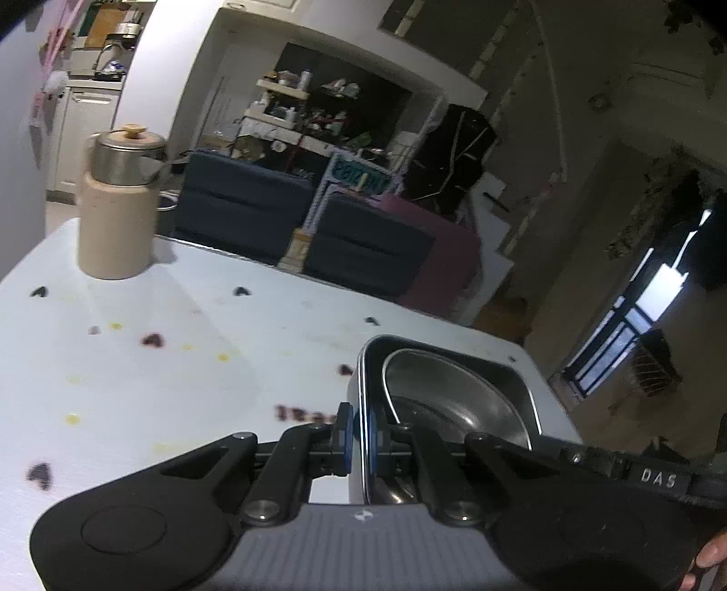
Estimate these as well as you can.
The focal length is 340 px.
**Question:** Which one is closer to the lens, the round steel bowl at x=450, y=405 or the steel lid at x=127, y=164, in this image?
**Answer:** The round steel bowl.

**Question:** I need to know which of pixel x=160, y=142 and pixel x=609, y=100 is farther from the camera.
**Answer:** Pixel x=609, y=100.

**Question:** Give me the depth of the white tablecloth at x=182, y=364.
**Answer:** 0.374 m.

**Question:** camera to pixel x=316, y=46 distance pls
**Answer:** 1.481 m.

